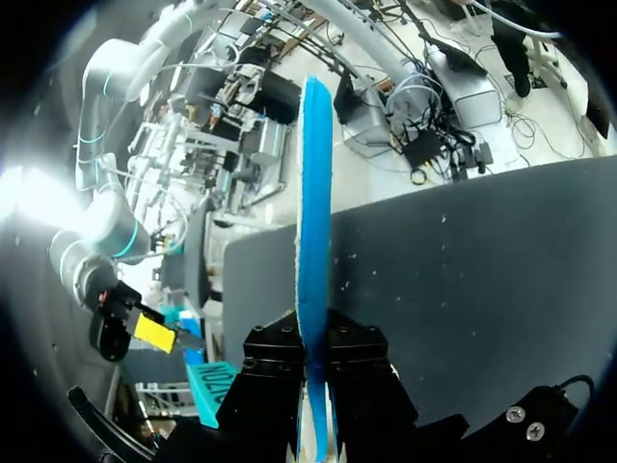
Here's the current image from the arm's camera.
**Question:** Between the insole seen at <313, 184> and the point at <251, 299>, which is nearer the lens? Answer in a sentence.
**Answer:** The insole seen at <313, 184> sits closer.

**Question:** Determine the additional camera distance of the point at <249, 181> over the point at <259, 242>. In metres, please. Tell me briefly.
**Answer:** About 1.800 m further away.

**Question:** Which is at less depth: the point at <408, 341> or the point at <215, 387>? Answer in a sentence.
**Answer:** The point at <408, 341> is closer to the camera.

**Question:** What distance separates the point at <410, 108> from the camera? In metres, please. Answer in a sentence.
**Answer:** It's 0.742 m away.

**Question:** In the actual world, the point at <251, 299> is how far from the insole seen at <313, 184>? In metres, please. Tell me briefly.
**Answer:** Looks like 0.467 m.

